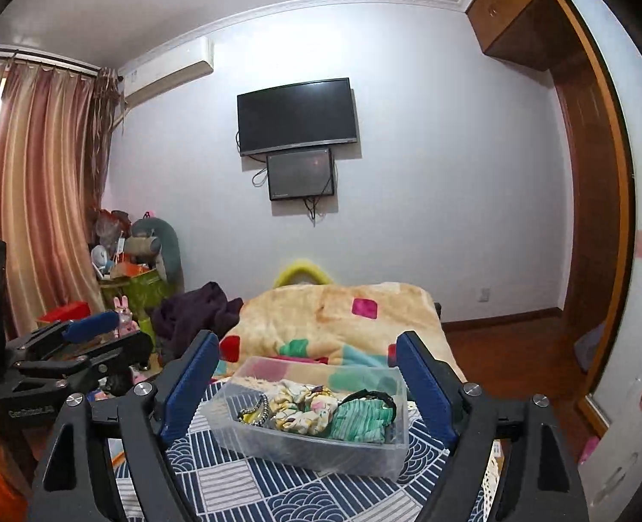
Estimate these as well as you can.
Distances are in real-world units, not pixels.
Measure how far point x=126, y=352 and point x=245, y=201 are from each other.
Close to 63.4 in.
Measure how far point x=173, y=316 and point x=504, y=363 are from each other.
Close to 68.5 in.
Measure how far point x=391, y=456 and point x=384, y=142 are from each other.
Close to 61.7 in.
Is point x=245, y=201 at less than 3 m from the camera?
Yes.
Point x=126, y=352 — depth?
Maybe 4.2 in.
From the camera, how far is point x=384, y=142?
I'd say 57.1 in.
